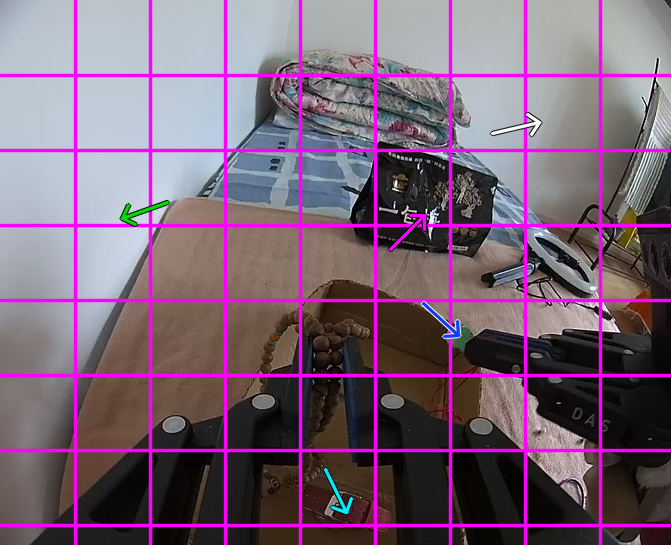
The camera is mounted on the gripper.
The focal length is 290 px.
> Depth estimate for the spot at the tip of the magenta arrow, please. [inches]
Approximately 17.1in
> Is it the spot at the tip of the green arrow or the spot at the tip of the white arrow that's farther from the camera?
The spot at the tip of the white arrow
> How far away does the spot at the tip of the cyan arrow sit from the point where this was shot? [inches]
Approximately 5.2in
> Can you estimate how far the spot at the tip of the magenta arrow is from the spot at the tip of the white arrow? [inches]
Approximately 65.7in
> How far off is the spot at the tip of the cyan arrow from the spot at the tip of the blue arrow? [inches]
Approximately 5.3in
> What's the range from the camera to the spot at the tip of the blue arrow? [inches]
Approximately 7.0in
